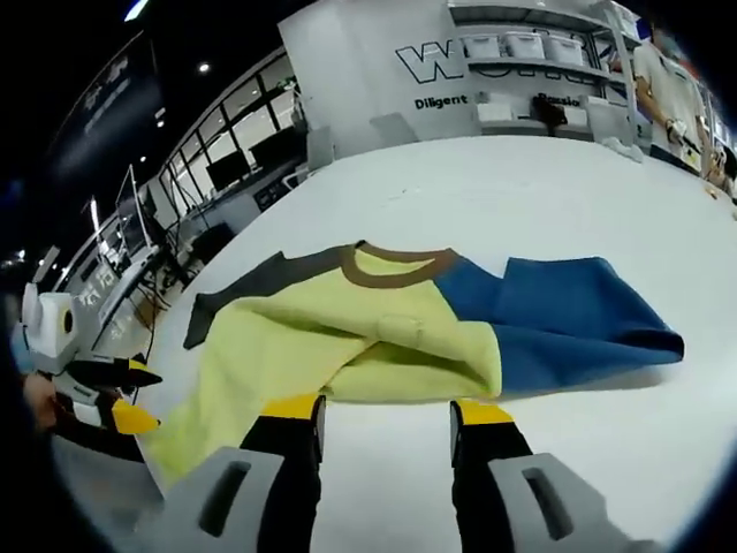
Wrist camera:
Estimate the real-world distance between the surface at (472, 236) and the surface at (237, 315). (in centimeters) about 30.0 cm
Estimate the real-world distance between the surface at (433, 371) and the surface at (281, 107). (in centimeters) about 386.3 cm
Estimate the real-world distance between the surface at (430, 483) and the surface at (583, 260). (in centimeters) about 23.2 cm
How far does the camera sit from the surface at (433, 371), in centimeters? about 15.4 cm
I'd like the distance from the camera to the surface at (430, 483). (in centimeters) about 10.5 cm
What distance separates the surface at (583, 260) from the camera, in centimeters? about 17.7 cm
